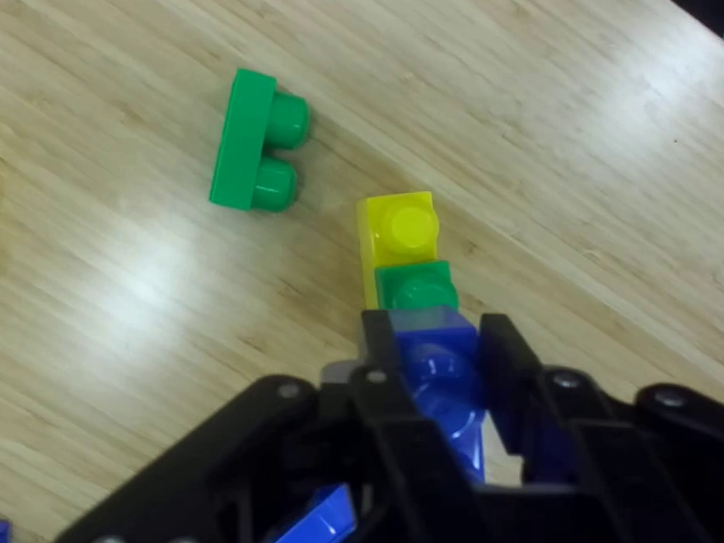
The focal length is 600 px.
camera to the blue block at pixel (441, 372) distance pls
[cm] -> 17cm.
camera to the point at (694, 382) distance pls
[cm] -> 35cm.
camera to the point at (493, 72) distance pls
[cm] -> 32cm.
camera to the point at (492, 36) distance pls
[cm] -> 32cm.
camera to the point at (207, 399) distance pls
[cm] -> 32cm.
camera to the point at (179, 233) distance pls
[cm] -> 31cm.
